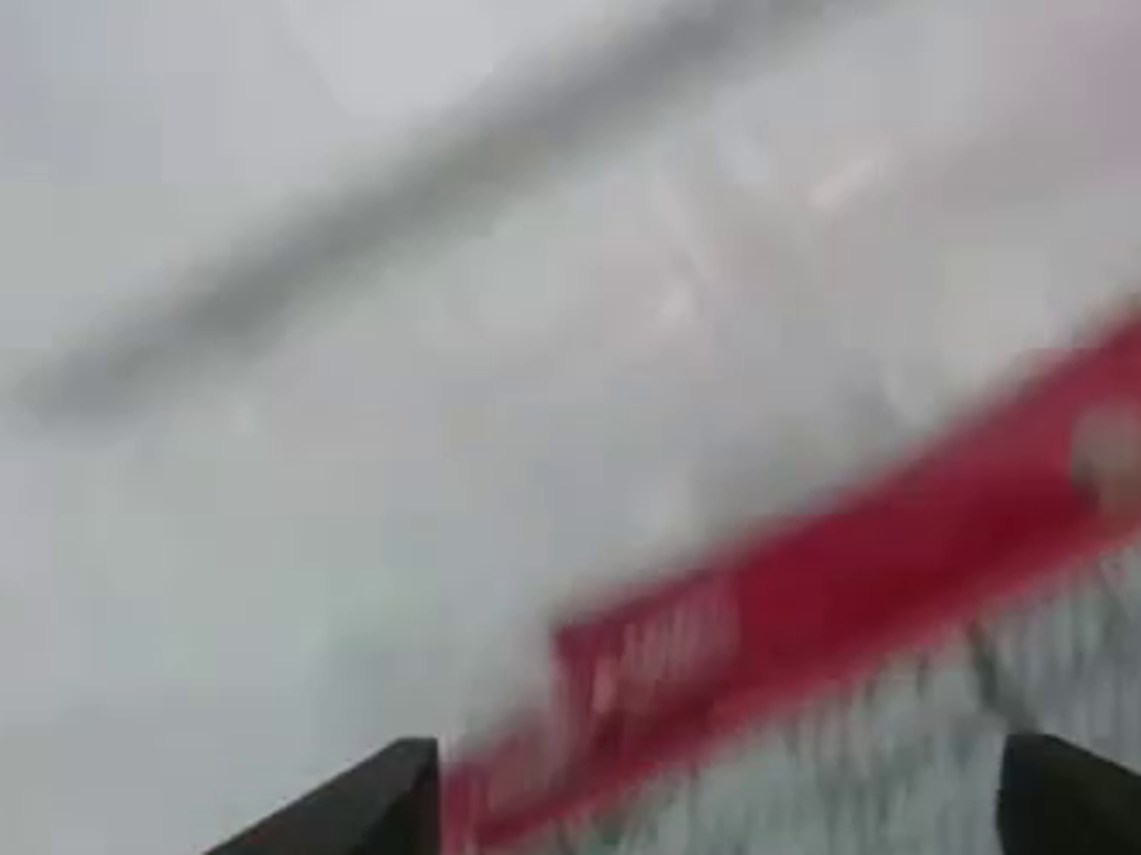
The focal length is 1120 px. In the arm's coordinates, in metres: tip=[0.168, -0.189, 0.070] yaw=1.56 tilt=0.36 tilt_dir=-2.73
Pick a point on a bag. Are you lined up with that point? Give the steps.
Bag: pixel (1053, 656)
Spot straight below the gripper: (733, 726)
Gap right in the image ~ 0.039 m
Gap up in the image ~ 0.010 m
Image right, in the arm's axes = (cos(yaw), sin(yaw)) = (cos(1.56), sin(1.56)) = (0.011, 1.000)
Image up, in the arm's axes = (-sin(yaw), cos(yaw)) = (-1.000, 0.011)
Move = gap right * image right + gap up * image up = 0.039 * (0.011, 1.000) + 0.010 * (-1.000, 0.011) = (-0.010, 0.039) m
Target = tip + move = (0.168, -0.189) + (-0.010, 0.039) = (0.158, -0.150) m
Length of the move = sqrt((-0.010)**2 + 0.039**2) = 0.040 m
Lined up (within 0.02 m)? 0.040 >= 0.02, so no
